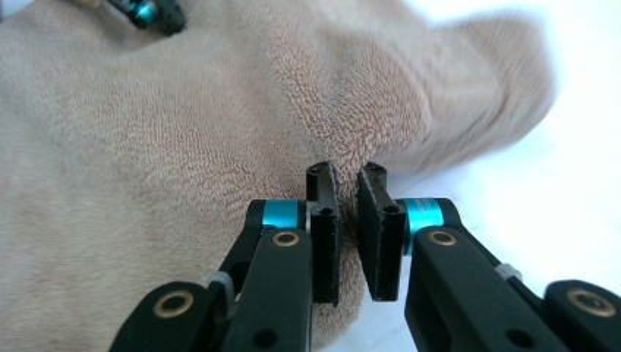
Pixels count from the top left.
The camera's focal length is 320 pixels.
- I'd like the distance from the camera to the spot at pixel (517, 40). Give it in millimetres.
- 130 mm
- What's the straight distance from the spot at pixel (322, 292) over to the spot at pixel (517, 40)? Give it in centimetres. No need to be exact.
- 13 cm
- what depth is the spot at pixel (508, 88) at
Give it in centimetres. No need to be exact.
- 13 cm
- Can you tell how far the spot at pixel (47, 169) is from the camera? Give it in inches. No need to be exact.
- 7 in
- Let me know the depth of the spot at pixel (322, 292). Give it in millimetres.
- 84 mm
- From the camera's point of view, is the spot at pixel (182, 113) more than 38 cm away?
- No
